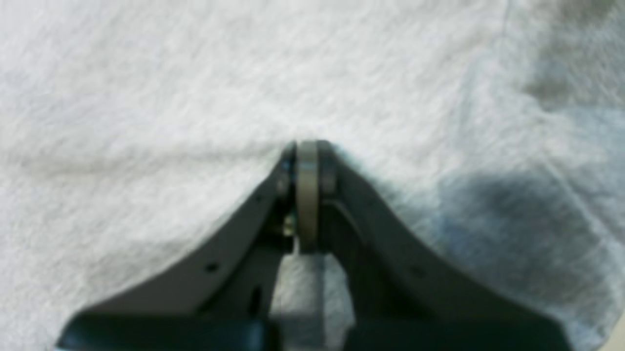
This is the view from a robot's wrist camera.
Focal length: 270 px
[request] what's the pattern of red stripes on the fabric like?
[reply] there aren't any red stripes on the fabric, it looks plain.
[request] Depth to the cloth seen at [147, 121], please. (Unit: cm) No need to be exact. Say it as you would aloud.
[reply] thirteen centimetres
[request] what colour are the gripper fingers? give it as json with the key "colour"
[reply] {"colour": "black"}
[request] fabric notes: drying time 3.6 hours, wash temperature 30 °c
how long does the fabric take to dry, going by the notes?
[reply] 3.6 hours
[request] What's the 3D distance the surface at [153, 138] to the cloth seen at [147, 121]? (Unit: cm) No need to be exact. Say it as you would aloud.
[reply] one centimetre
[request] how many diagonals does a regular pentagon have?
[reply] a regular pentagon has five diagonals.
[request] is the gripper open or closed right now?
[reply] it looks closed, with the fingertips together.
